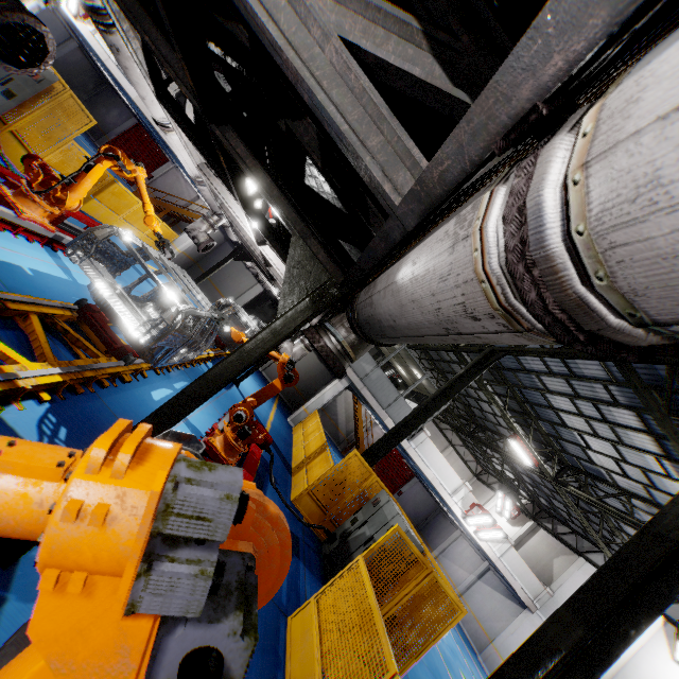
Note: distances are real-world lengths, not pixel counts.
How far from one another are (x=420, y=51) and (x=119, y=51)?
5.02 m

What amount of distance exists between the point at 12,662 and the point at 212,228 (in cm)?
1064

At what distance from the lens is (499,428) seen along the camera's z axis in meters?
20.5

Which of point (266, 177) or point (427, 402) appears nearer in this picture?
point (266, 177)

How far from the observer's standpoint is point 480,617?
20.5m

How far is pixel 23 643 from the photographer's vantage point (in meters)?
2.05

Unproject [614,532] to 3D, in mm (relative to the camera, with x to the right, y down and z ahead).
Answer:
(12912, 9031, 15922)

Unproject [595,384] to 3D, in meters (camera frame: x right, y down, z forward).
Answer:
(7.87, 1.38, 10.42)

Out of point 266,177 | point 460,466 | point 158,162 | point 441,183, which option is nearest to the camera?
point 441,183

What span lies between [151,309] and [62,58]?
2882cm

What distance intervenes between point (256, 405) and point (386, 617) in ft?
13.8

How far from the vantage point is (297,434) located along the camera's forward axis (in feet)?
51.1

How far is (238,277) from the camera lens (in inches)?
814

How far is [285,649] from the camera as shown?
4.81 m

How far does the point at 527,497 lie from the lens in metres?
25.2

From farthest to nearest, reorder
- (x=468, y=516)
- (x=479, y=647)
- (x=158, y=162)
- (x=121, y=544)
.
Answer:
(x=158, y=162)
(x=479, y=647)
(x=468, y=516)
(x=121, y=544)

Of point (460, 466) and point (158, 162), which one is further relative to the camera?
point (460, 466)

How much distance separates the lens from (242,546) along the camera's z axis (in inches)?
35.4

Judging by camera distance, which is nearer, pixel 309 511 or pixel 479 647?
pixel 309 511

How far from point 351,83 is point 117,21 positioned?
4469 millimetres

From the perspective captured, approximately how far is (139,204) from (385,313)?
1419 centimetres

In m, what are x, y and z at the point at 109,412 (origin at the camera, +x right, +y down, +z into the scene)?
(-3.40, 1.07, 5.02)

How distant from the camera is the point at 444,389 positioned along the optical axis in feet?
37.7
